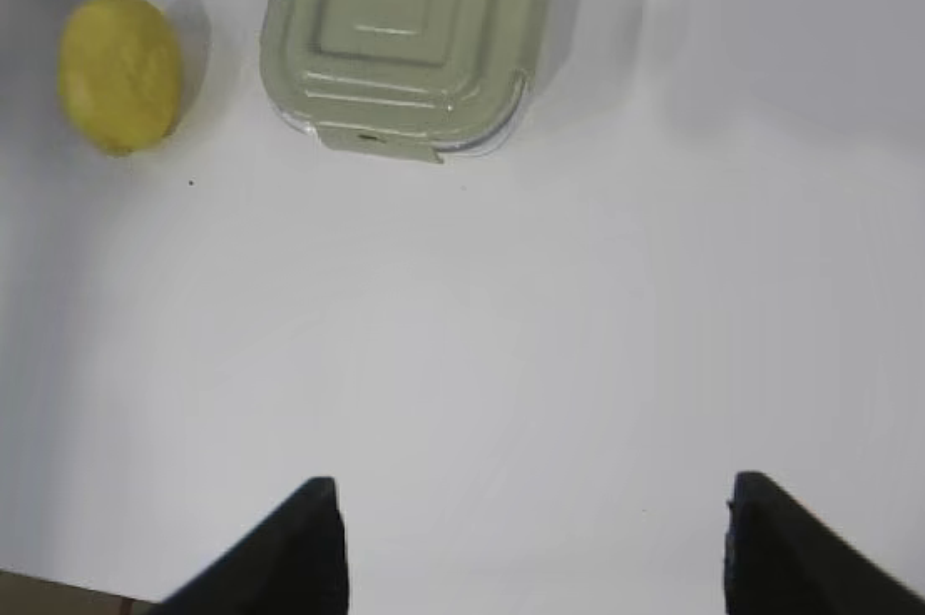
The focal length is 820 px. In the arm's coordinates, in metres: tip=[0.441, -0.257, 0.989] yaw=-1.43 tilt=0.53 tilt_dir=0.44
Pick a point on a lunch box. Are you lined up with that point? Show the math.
Lunch box: at (403, 64)
Where the gripper would land: (613, 464)
Offset right in the picture ≈ -0.070 m
Offset up in the picture ≈ 0.146 m
Picture right, in the arm's axes = (cos(yaw), sin(yaw)) = (cos(-1.43), sin(-1.43)) = (0.140, -0.990)
Picture up, in the arm's axes = (-sin(yaw), cos(yaw)) = (0.990, 0.140)
Move = offset right · picture right + offset up · picture up = -0.070 · (0.140, -0.990) + 0.146 · (0.990, 0.140) = (0.135, 0.090) m
Target = tip + move = (0.441, -0.257) + (0.135, 0.090) = (0.576, -0.167) m
Distance to move = √(0.135² + 0.090²) = 0.162 m
Lined up (within 0.02 m)? 0.162 ≥ 0.02, so no
